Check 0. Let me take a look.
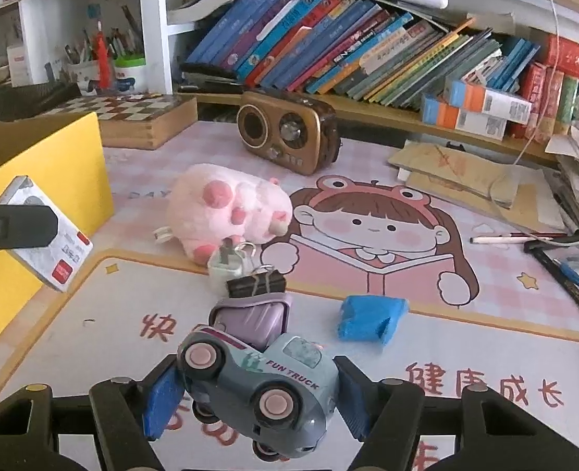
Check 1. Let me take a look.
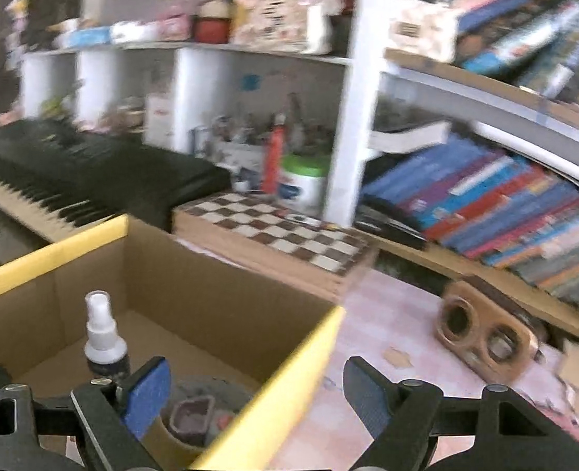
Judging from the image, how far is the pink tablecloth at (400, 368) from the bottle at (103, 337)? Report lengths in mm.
314 mm

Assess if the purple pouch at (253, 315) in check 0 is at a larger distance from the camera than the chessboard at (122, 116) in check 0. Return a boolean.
false

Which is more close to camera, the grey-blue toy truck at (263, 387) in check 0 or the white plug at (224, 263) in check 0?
the grey-blue toy truck

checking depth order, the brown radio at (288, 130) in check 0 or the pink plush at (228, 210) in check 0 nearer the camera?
the pink plush

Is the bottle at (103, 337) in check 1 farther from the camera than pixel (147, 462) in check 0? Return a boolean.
true

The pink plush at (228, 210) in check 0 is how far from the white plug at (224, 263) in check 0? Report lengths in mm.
44 mm

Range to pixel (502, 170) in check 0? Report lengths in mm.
535 mm

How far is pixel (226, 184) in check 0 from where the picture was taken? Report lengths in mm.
301 mm

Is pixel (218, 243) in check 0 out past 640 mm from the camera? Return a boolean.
false

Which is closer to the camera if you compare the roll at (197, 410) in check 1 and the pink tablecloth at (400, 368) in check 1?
the roll

